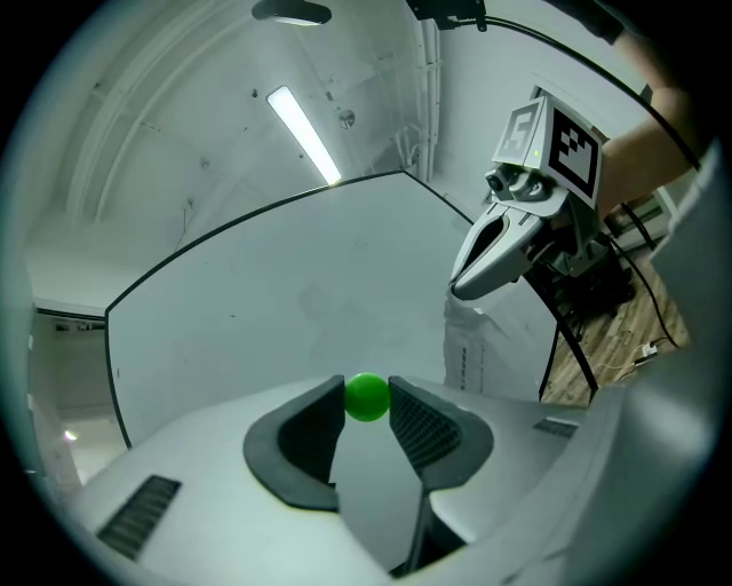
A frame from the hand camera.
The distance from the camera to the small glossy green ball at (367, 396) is 10 cm.
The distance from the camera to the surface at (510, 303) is 41 cm.
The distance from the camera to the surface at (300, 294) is 32 cm.
